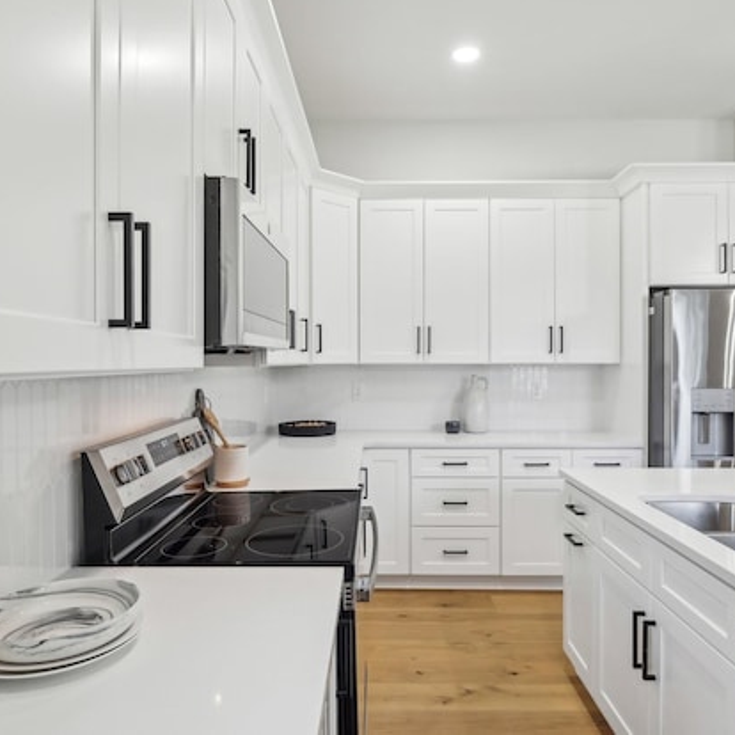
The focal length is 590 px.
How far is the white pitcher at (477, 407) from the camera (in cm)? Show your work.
Opposite edges: (476, 374), (475, 433)
Physical size ≈ 38.1 cm
Apparent size = √((476 - 475)² + (433 - 374)²) = 59 px
Distance from the camera = focal length × physical size / apparent size = 590 × 38.1 / 59 = 381.0 cm
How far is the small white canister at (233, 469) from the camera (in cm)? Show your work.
Opposite edges: (232, 444), (231, 488)
Physical size ≈ 16.4 cm
Apparent size = √((232 - 231)² + (488 - 444)²) = 44 px
Distance from the camera = focal length × physical size / apparent size = 590 × 16.4 / 44 = 219.9 cm
